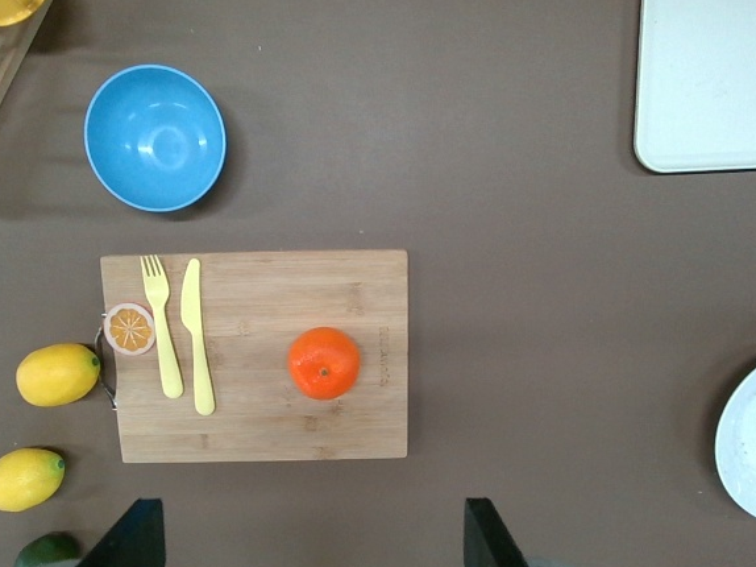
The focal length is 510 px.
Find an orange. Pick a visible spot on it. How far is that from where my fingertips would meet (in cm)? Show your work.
Where the fingertips would meet: pixel (315, 510), depth ≈ 16.4 cm
Orange: pixel (324, 360), depth ≈ 50.9 cm
Ahead = object depth - fingertip depth = 50.9 - 16.4 = 34.5 cm
Right of the fingertips ≈ -1.3 cm
Down from the fingertips ≈ -1.9 cm
Total distance = sqrt(ahead^2 + right^2 + down^2) = sqrt(34.5^2 + (-1.3)^2 + (-1.9)^2) = 34.6 cm
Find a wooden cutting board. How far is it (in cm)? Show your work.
Position in the image: (262, 297)
Edges: (115, 359), (406, 353)
Span in pixels = sqrt((406 - 115)^2 + (359 - 353)^2) = 291 px
Physical span ≈ 32.2 cm
Distance from the camera = focal length * physical span / span in pixels = 510 * 32.2 / 291 = 56.4 cm
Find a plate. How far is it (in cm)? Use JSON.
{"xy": [740, 437], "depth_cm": 58.7}
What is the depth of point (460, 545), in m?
0.622
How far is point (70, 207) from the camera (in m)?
0.547
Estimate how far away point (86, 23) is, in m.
0.516
